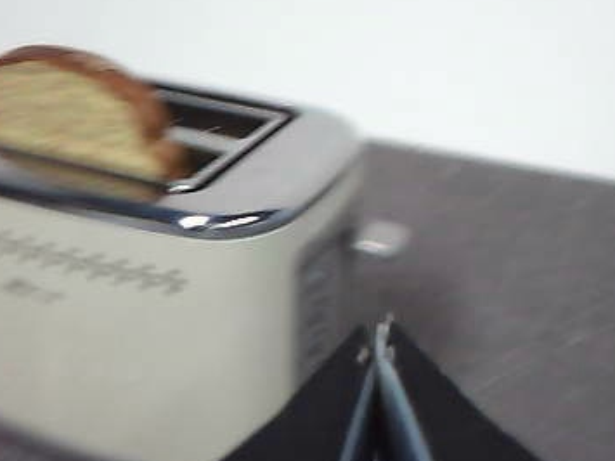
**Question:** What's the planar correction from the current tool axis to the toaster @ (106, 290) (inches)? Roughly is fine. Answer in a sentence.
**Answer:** To line the gripper up with the toaster @ (106, 290) in its own frame, it should move 5 in left and 4 in down.

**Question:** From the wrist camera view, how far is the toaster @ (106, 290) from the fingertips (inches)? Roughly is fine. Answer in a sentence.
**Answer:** The straight-line distance between the gripper tips and the toaster @ (106, 290) is 11 in.

